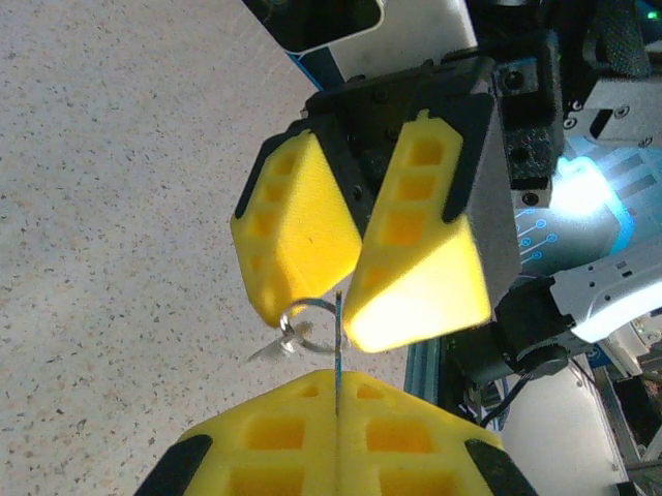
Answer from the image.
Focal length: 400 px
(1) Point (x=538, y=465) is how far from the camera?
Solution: That's 521 millimetres.
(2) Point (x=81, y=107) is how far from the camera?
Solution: That's 292 millimetres.
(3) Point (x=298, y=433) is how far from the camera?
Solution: That's 70 millimetres.
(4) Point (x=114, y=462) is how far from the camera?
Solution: That's 199 millimetres.
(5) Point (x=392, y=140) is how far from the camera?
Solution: That's 148 millimetres.
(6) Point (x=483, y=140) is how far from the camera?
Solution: That's 98 millimetres.
